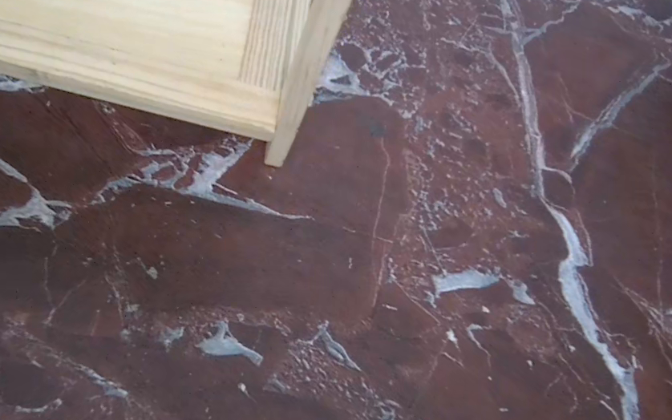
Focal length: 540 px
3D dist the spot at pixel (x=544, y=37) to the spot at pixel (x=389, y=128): 0.127 meters
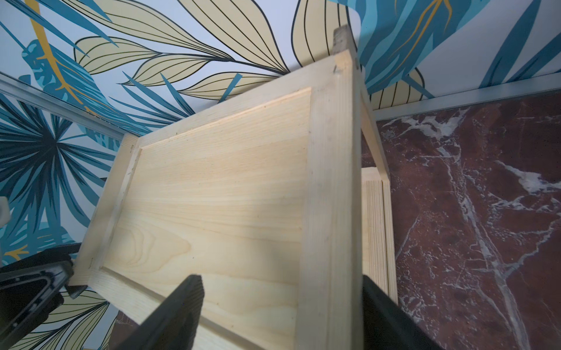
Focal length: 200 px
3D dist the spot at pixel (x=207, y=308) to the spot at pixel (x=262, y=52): 0.295 meters
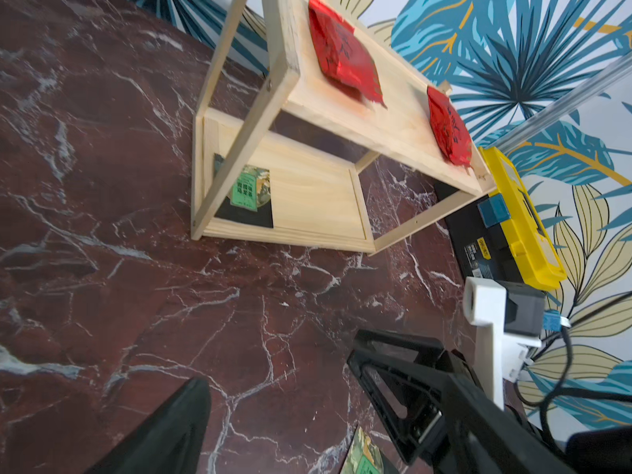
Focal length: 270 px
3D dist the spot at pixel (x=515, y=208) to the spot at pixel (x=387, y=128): 0.540 meters
